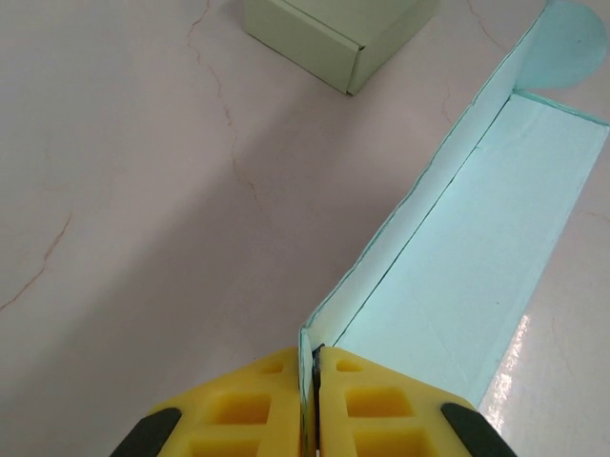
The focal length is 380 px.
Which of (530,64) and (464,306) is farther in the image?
(530,64)

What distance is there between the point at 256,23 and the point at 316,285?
0.207 metres

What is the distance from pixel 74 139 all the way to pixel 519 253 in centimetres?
25.7

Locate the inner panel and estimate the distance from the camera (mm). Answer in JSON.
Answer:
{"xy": [477, 258], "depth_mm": 118}

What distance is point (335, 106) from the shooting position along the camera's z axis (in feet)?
0.917

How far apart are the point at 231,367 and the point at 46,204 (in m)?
0.145

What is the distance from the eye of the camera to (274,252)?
8.75 inches

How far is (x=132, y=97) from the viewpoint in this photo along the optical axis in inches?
10.24

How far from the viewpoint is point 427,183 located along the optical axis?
0.112 metres

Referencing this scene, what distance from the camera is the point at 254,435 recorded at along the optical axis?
0.058 metres

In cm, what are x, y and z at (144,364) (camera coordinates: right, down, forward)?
(-8.1, 6.9, 18.7)

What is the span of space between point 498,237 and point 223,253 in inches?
5.80

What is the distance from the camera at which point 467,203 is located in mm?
128

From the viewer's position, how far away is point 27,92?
25.1 cm

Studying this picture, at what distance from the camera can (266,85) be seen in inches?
11.05

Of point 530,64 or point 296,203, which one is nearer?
point 530,64

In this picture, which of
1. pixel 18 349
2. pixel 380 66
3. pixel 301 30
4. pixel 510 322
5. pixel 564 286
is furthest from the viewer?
pixel 380 66

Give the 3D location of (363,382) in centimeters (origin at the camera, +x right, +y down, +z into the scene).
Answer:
(1.1, 3.0, 7.2)
